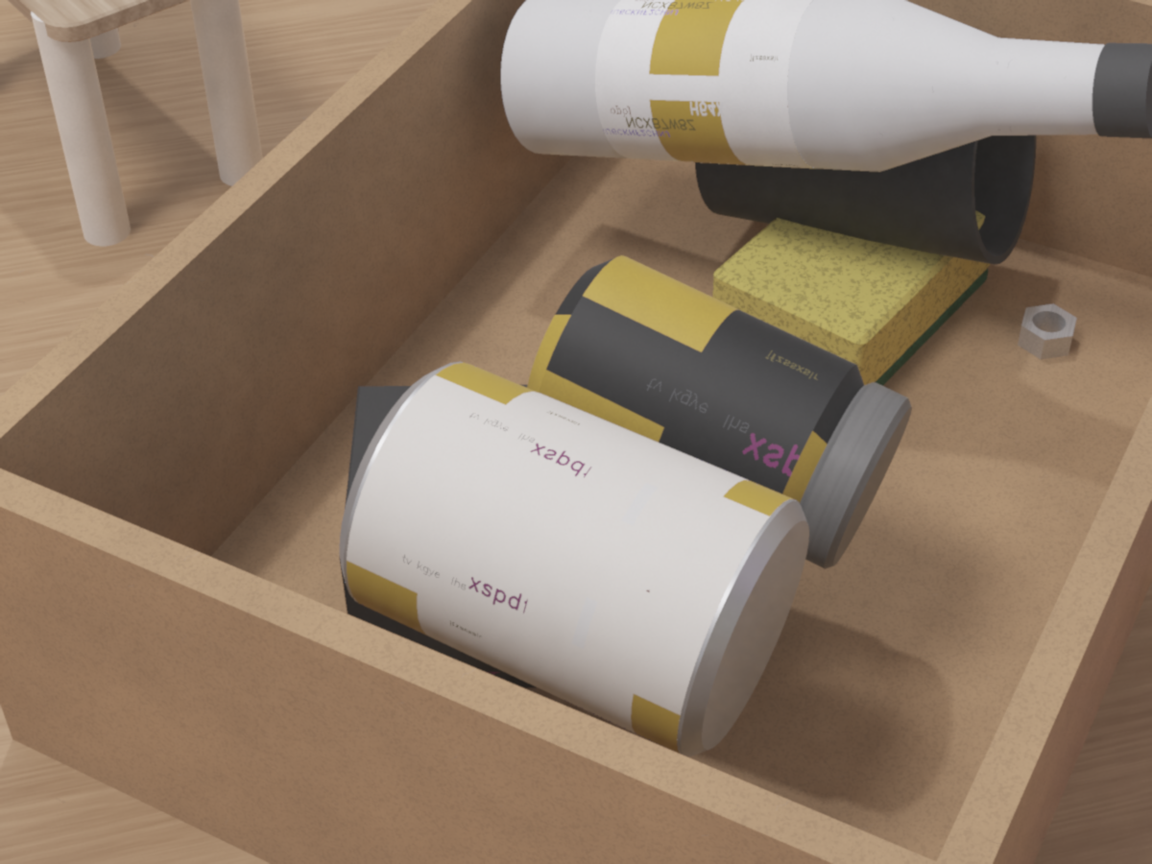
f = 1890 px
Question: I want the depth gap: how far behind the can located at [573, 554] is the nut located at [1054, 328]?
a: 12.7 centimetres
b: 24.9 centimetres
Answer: b

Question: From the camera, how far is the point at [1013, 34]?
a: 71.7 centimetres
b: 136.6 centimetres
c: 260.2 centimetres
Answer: a

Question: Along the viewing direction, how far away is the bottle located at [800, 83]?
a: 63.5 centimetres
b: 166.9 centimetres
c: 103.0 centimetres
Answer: a

